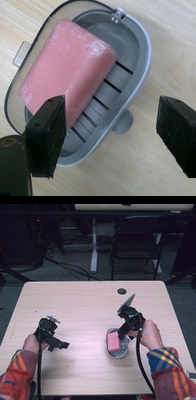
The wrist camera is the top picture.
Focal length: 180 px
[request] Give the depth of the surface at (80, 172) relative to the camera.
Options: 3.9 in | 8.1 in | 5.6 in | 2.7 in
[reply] 8.1 in
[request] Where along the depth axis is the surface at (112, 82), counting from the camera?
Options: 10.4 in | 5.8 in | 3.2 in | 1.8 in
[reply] 5.8 in
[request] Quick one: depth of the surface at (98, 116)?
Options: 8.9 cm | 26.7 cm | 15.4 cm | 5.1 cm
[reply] 15.4 cm
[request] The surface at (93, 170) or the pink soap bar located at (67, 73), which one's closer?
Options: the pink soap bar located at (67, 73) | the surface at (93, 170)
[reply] the pink soap bar located at (67, 73)
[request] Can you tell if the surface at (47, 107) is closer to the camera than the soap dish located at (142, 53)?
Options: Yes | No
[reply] Yes
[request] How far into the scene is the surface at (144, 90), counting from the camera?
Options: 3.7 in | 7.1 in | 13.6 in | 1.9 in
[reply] 7.1 in
